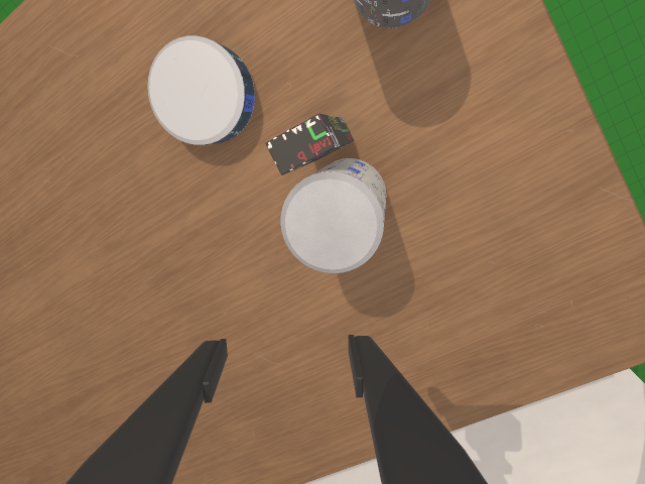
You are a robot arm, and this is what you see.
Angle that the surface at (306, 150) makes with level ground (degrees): 0
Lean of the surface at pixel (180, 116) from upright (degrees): 90
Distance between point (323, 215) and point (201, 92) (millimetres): 165
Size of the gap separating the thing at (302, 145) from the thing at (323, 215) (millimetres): 8
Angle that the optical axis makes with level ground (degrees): 72
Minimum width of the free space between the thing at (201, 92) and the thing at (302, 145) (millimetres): 53
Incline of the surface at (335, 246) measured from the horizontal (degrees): 0
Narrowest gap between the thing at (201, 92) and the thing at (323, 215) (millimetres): 78
